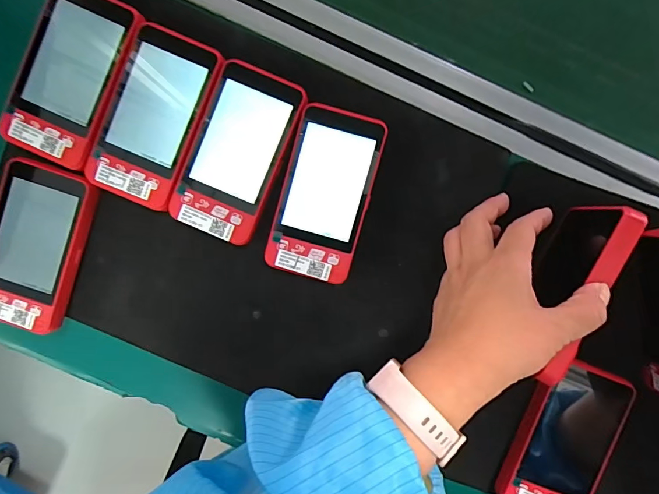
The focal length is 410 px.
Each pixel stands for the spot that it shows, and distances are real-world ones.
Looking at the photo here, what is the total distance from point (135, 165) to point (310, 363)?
0.193 m

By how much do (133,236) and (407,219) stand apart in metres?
0.205

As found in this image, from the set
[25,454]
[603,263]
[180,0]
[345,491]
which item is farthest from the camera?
[25,454]

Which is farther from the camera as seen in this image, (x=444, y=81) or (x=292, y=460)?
(x=444, y=81)

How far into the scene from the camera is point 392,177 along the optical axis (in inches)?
11.85

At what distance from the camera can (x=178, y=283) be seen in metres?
0.319

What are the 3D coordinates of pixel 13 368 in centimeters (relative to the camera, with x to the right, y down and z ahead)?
(-82.4, 31.7, 106.4)

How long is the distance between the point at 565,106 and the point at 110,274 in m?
0.368

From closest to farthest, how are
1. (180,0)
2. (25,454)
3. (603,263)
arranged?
(603,263) < (180,0) < (25,454)

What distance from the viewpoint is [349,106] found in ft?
0.986

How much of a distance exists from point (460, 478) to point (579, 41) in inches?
13.70

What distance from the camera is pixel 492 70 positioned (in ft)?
1.013

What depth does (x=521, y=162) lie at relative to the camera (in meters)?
0.309

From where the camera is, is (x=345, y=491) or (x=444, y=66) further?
(x=444, y=66)

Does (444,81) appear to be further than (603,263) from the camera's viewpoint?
Yes

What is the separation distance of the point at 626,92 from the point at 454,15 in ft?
0.464

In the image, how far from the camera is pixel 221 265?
0.309 m

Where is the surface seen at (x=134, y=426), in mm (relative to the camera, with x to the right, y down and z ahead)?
(-536, 494, 1124)

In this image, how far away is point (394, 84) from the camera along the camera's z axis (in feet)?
1.008

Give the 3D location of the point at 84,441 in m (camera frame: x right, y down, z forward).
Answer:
(-0.653, 0.520, 1.088)

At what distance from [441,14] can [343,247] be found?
7.49 inches

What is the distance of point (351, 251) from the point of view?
0.291m

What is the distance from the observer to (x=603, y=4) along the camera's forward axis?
0.991 feet
